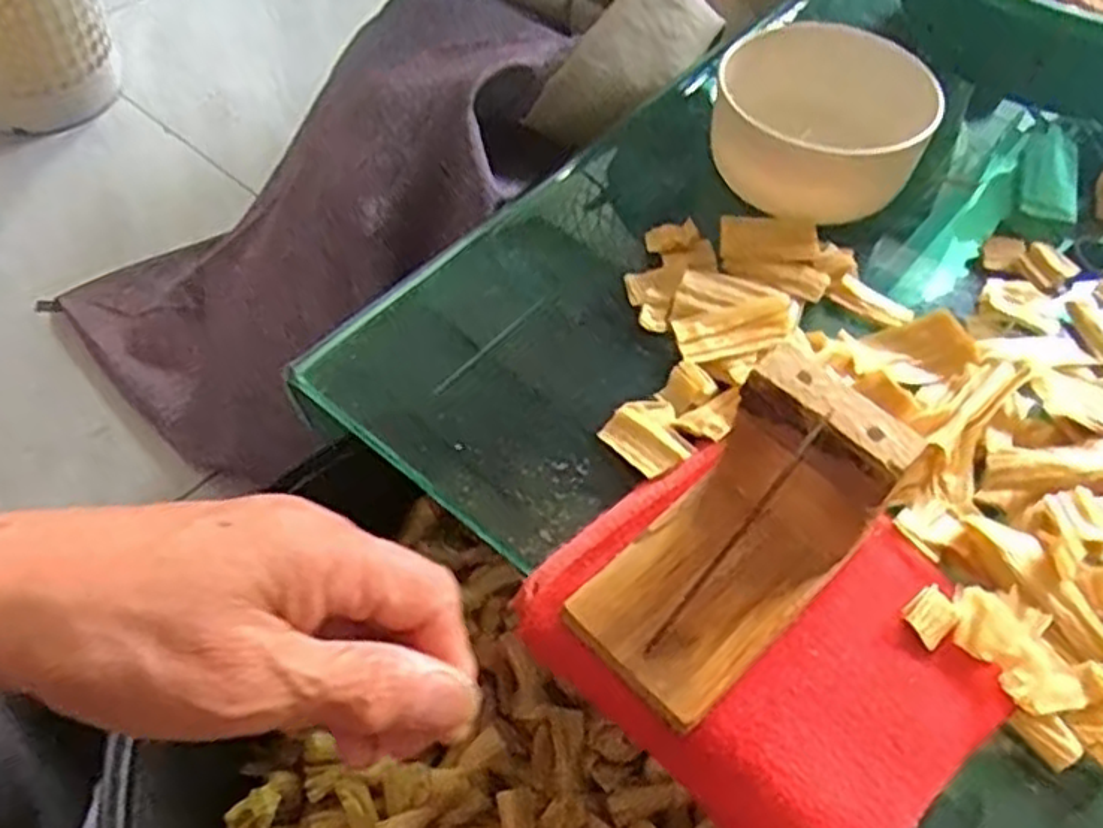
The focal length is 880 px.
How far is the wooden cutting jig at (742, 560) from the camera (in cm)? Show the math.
Opposite edges: (860, 393), (626, 684)
True size: about 13.0 cm
Size in pixels = sqrt((860 - 626)^2 + (684 - 393)^2) = 373 px
Depth = focal length * true size / size in pixels = 880 * 13.0 / 373 = 30.7 cm
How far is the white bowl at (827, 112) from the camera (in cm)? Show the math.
Opposite edges: (711, 115), (944, 115)
True size: about 12.4 cm
Size in pixels = 944 - 711 = 233 px
Depth = focal length * true size / size in pixels = 880 * 12.4 / 233 = 46.8 cm
